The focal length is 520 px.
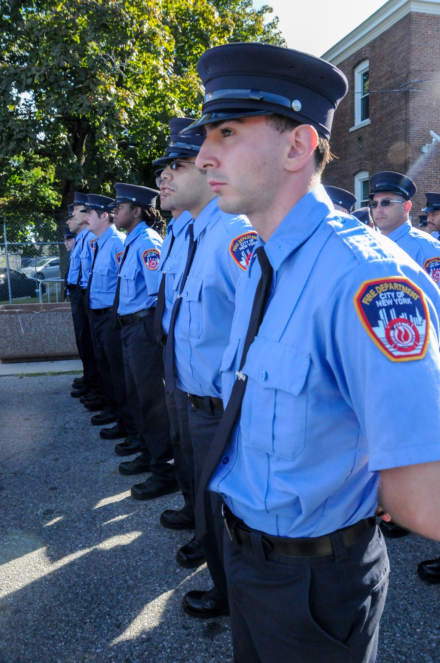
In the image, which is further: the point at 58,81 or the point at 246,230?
the point at 58,81

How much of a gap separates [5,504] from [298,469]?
337 centimetres

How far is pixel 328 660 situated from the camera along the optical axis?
4.06 feet

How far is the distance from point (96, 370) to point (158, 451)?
9.19 ft

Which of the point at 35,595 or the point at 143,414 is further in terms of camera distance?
the point at 143,414

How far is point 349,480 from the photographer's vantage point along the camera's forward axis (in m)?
1.22

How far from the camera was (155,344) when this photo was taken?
13.2ft

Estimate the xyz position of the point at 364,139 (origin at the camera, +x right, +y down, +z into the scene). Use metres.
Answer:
(4.87, -6.48, 17.58)

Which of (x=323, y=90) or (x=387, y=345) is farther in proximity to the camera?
(x=323, y=90)

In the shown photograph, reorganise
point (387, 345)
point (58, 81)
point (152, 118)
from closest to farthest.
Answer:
point (387, 345) → point (58, 81) → point (152, 118)

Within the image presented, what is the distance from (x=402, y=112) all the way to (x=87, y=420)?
46.7 feet

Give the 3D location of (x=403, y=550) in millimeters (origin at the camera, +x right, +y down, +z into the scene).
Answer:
(1125, 1344, 3201)

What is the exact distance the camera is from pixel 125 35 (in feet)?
42.9

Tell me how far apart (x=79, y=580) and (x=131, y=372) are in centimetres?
168

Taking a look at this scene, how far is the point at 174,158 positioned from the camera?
10.1ft

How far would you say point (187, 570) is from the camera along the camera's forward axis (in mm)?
3047

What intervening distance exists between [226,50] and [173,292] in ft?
6.43

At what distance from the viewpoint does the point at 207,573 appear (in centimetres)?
299

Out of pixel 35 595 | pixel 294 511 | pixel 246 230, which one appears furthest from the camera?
pixel 35 595

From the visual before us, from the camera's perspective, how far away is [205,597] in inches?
104

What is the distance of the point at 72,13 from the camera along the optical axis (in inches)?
486

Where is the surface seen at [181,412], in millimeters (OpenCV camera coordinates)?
(-211, 444, 2854)

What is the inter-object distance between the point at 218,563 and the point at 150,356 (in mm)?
1857
